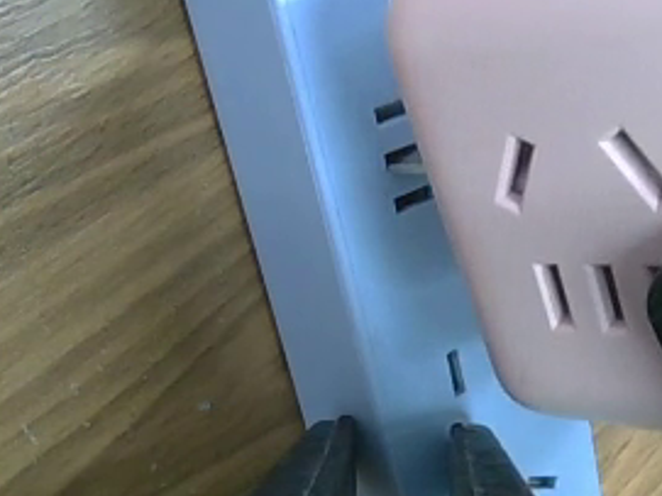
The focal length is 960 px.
Operator: distance camera the blue power strip near 262,103
Give it in mm. Tell me briefly.
Robot: Along the camera's viewing axis, the blue power strip near 262,103 is 132 millimetres out.
Operator: Verify: the spot at pixel 629,15 has smaller depth from the camera than the spot at pixel 340,419.
Robot: Yes
Operator: Tell me the distance from the viewpoint to the spot at pixel 130,296. Give it in mm. Tell me briefly.
Robot: The spot at pixel 130,296 has a depth from the camera of 143 millimetres.
Operator: is the camera less than 63 millimetres away from the spot at pixel 269,226
Robot: No
